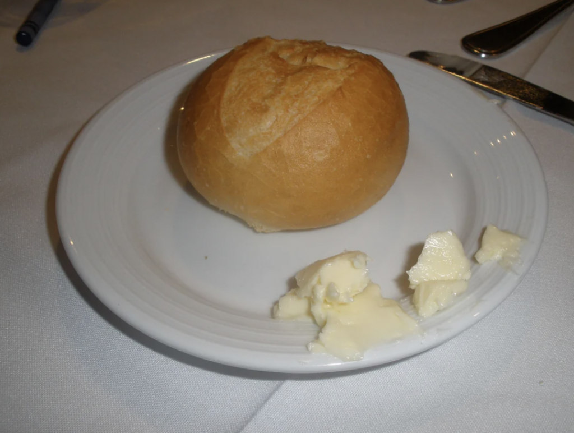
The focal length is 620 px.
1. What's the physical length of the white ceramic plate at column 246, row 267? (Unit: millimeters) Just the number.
167
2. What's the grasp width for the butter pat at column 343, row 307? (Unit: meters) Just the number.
0.035
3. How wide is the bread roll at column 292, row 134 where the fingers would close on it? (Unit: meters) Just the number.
0.075
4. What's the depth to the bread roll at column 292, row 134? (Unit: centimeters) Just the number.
19.6
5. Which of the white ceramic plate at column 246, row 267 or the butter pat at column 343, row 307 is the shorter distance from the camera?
butter pat
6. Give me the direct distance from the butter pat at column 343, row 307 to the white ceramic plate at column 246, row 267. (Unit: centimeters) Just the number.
4.5
